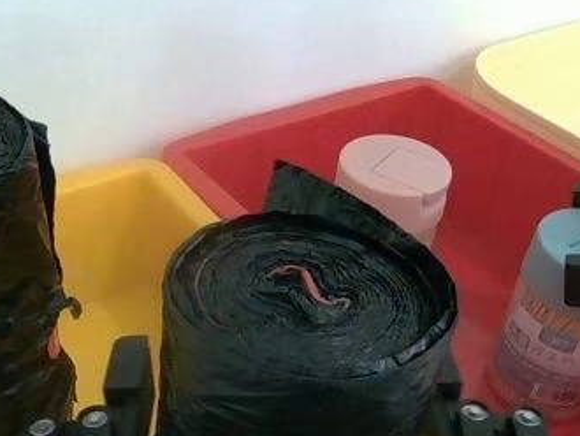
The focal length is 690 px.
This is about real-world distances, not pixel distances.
1. Say how far pixel (535, 378) is from pixel (122, 287).
0.203 m
2. Which of these is closer to the viewer: pixel (412, 419) or pixel (122, 287)?
pixel (412, 419)
3. What distance separates pixel (412, 419) from pixel (18, 134)?
0.112 m
4. Is pixel (18, 134) set back farther from the camera than pixel (535, 378)?
nope
5. how much further back is pixel (542, 20) compared to pixel (4, 143)
0.344 m
6. Where along the depth axis is pixel (259, 50), counting from the camera?
0.360 m
